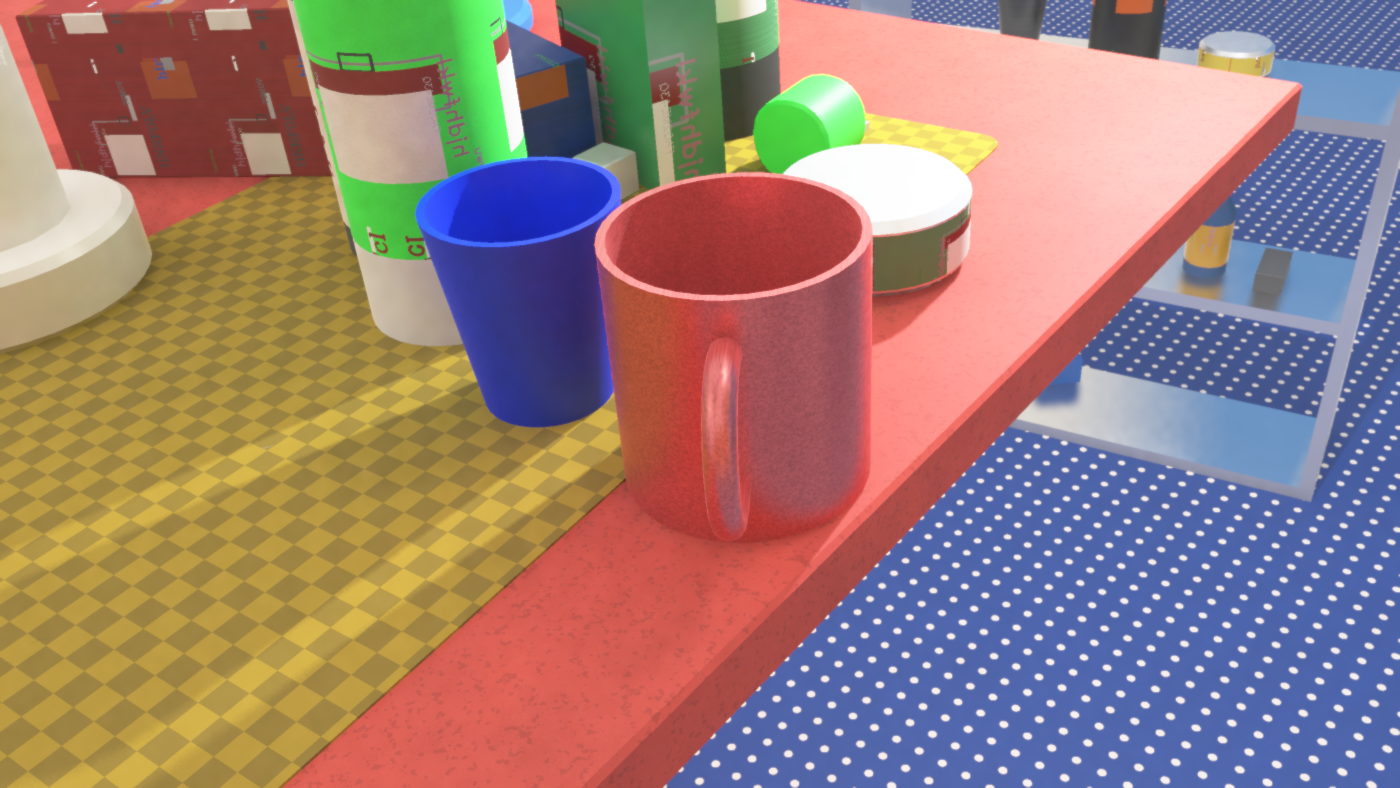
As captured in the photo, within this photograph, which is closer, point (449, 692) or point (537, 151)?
point (449, 692)

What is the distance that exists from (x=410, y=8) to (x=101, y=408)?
0.202m

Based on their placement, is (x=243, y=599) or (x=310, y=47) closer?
(x=243, y=599)

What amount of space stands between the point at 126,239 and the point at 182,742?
296mm

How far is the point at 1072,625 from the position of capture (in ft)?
4.924

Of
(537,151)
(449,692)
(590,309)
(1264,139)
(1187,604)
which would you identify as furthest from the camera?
(1187,604)

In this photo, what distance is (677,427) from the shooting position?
385 millimetres

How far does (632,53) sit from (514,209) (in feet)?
0.495

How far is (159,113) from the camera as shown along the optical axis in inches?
26.12

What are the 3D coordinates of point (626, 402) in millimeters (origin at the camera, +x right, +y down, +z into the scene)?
(-23, 3, 399)

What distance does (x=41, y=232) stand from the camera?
55.2 centimetres

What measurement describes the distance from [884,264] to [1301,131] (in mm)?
2442

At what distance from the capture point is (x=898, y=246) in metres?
0.509

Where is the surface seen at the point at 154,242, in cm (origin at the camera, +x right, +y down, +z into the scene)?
(-26.8, -7.4, 61.9)

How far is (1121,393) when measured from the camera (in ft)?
6.084

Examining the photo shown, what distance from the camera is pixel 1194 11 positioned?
3.253 metres

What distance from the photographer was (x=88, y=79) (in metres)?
0.658

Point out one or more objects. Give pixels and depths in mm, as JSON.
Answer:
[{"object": "box", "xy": [176, 87], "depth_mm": 653}, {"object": "charger", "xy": [808, 122], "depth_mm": 598}]
